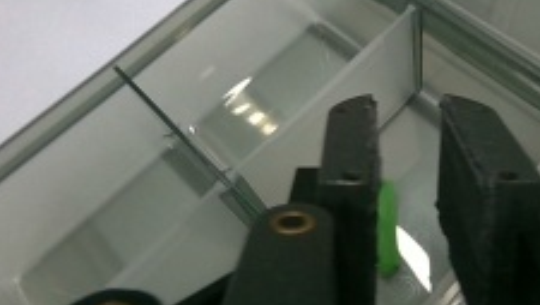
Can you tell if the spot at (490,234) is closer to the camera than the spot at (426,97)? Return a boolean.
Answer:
True
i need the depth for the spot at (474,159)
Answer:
About 70 mm
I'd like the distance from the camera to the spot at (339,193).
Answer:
About 67 mm
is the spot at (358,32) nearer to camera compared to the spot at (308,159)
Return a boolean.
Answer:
False
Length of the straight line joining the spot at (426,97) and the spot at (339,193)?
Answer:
About 101 mm
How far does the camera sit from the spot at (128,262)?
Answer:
About 162 mm
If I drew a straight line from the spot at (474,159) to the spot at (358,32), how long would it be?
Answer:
About 113 mm
